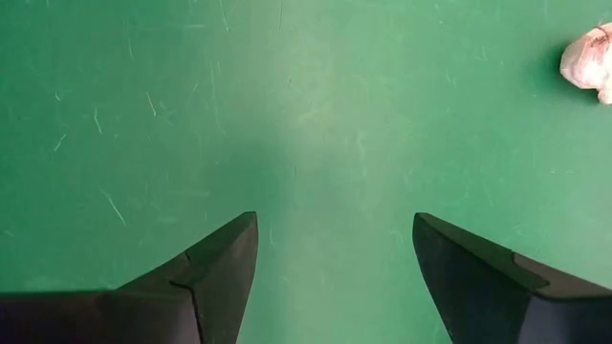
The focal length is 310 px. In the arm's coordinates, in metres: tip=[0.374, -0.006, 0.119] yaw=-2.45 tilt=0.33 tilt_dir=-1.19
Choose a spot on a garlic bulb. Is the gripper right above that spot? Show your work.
Garlic bulb: at (585, 68)
Spot straight below the gripper: (303, 191)
Offset right in the picture ≈ 0.205 m
Offset up in the picture ≈ 0.090 m
Picture right, in the arm's axes = (cos(yaw), sin(yaw)) = (cos(-2.45), sin(-2.45)) = (-0.770, -0.638)
Picture up, in the arm's axes = (-sin(yaw), cos(yaw)) = (0.638, -0.770)
Move = offset right × picture right + offset up × picture up = 0.205 × (-0.770, -0.638) + 0.090 × (0.638, -0.770) = (-0.100, -0.200) m
New position = tip + move = (0.374, -0.006) + (-0.100, -0.200) = (0.274, -0.206) m
Length of the move = √((-0.100)² + (-0.200)²) = 0.224 m
Lined up (within 0.02 m)? 0.224 ≥ 0.02, so no
